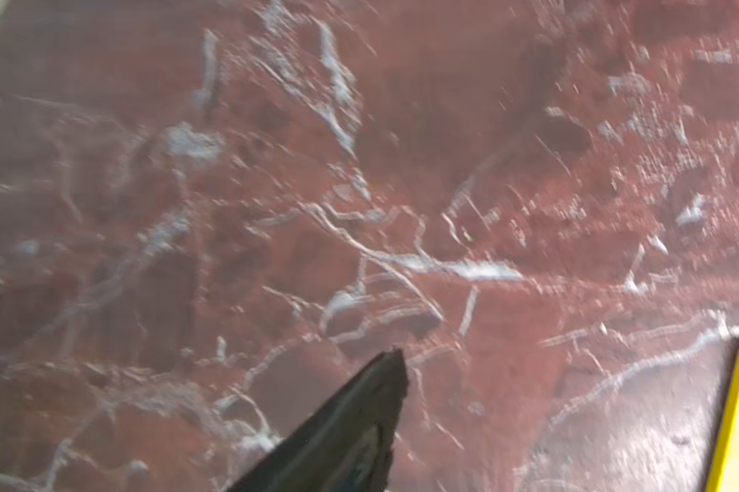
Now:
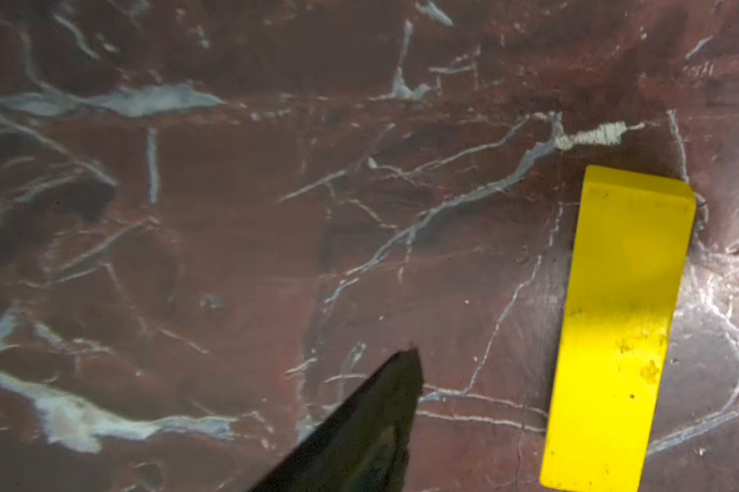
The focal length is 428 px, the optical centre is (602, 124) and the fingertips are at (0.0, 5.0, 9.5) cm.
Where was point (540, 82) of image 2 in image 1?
[714, 293]
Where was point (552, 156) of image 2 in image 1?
[716, 340]
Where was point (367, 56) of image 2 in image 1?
[614, 262]
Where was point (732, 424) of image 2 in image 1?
out of view
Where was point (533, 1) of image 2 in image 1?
[715, 244]
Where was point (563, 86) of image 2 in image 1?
[728, 297]
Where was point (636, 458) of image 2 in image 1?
out of view
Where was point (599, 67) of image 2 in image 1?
out of view
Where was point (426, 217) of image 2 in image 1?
[629, 368]
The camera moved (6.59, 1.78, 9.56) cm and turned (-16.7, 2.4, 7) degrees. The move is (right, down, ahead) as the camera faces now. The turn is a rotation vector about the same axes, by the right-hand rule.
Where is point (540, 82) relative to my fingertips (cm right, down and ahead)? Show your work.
Same point in image 1: (714, 293)
Lens distortion: small
Without the rotation = (714, 293) rotated by (16.7, -2.4, -7) degrees = (700, 147)
Disparity in x = 700 − 540 = 160 px
Pixels from centre = 700 − 602 = 98 px
Depth = (focal length × move right − pixels from centre × move ahead) ÷ disparity = (428 × 6.59 − 98 × 9.56) ÷ 160 = (2820.52 − 936.88) ÷ 160 = 1883.64 ÷ 160 = 11.8 cm
Right of the camera = (x − centre x) × depth ÷ focal length = (540 − 602) × 11.8 ÷ 428 = -1.7 cm
Down from the camera = (y − centre y) × depth ÷ focal length = (82 − 124) × 11.8 ÷ 428 = -1.2 cm
Offset = (right, down, depth) − fingertips = (-1.7, -1.2, 11.8) − (0.0, 5.0, 9.5) = (-1.7, -6.2, 2.3) cm
Is that point where the fingertips would close? no
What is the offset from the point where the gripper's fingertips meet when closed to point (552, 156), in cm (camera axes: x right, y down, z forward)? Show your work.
Same point in image 1: (716, 340)
Lens distortion: small
Without the rotation = (716, 340) rotated by (16.7, -2.4, -7) degrees = (703, 187)
Disparity in x = 703 − 552 = 151 px
Pixels from centre = 703 − 602 = 101 px
Depth = (focal length × move right − pixels from centre × move ahead) ÷ disparity = (428 × 6.59 − 101 × 9.56) ÷ 151 = (2820.52 − 965.56) ÷ 151 = 1854.96 ÷ 151 = 12.3 cm
Right of the camera = (x − centre x) × depth ÷ focal length = (552 − 602) × 12.3 ÷ 428 = -1.4 cm
Down from the camera = (y − centre y) × depth ÷ focal length = (156 − 124) × 12.3 ÷ 428 = 0.9 cm
Offset = (right, down, depth) − fingertips = (-1.4, 0.9, 12.3) − (0.0, 5.0, 9.5) = (-1.4, -4.1, 2.8) cm
Is that point where the fingertips would close? no
